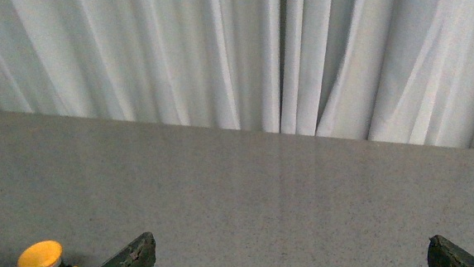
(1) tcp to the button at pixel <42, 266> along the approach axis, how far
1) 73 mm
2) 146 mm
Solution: 2) 146 mm
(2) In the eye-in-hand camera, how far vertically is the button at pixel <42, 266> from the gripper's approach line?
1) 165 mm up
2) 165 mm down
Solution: 2) 165 mm down
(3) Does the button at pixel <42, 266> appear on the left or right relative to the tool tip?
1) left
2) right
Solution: 1) left
